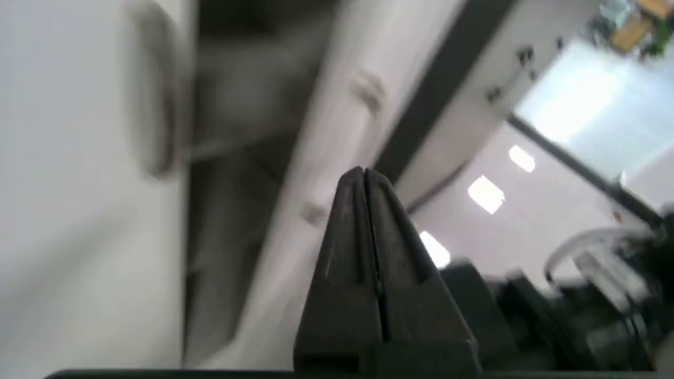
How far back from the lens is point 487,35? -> ~17.6 inches.
